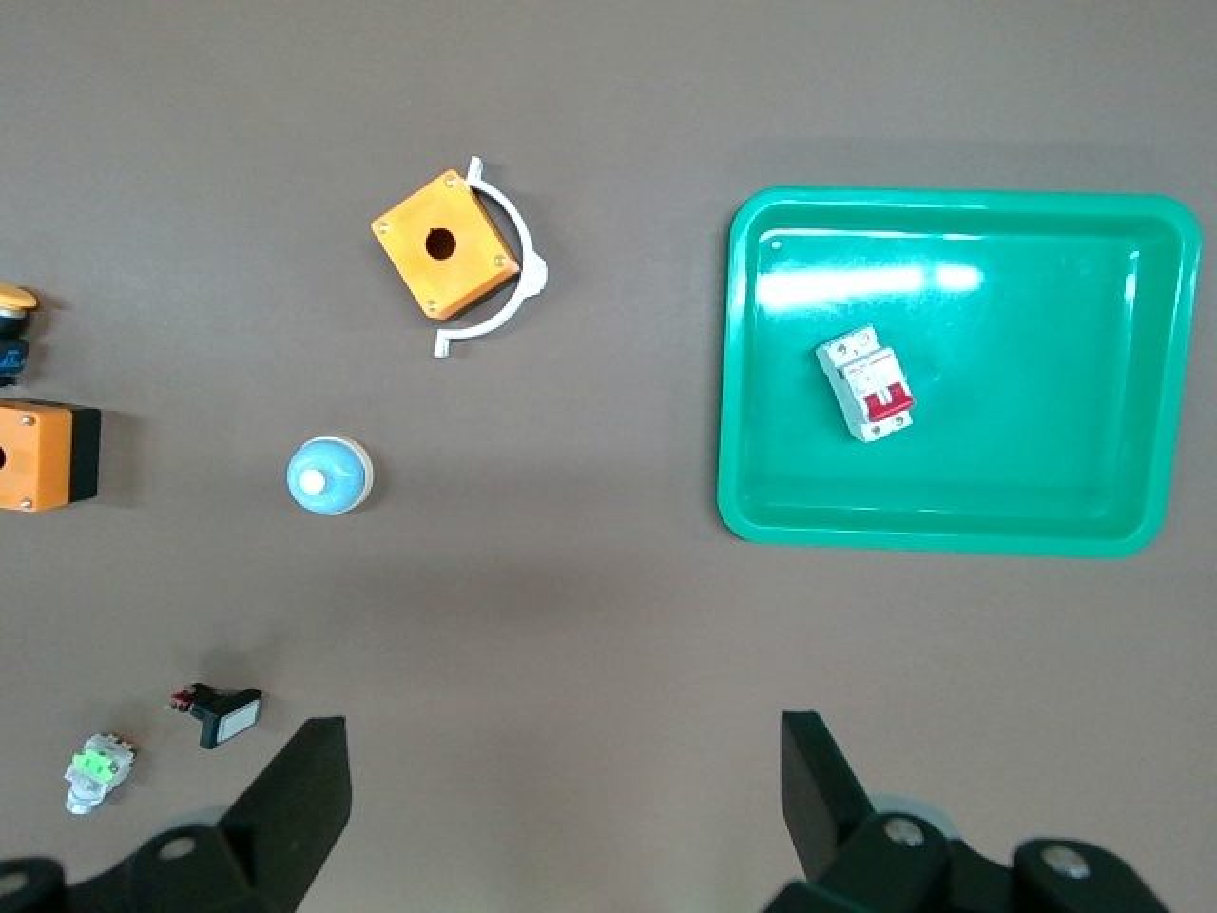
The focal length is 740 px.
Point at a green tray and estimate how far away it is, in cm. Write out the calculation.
Location: (1033, 312)
Opposite edges: (951, 549), (966, 193)
Apparent size = √((966 - 951)² + (549 - 193)²) = 356 px
True size ≈ 25.9 cm
Depth = focal length · true size / apparent size = 740 · 25.9 / 356 = 53.8 cm
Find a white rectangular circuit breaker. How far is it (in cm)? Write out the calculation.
Location: (864, 371)
Opposite edges: (847, 335), (890, 433)
Apparent size = √((890 - 847)² + (433 - 335)²) = 107 px
True size ≈ 7.6 cm
Depth = focal length · true size / apparent size = 740 · 7.6 / 107 = 52.6 cm
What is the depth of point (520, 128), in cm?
55.5
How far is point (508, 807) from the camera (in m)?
0.63
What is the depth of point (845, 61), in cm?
53.5
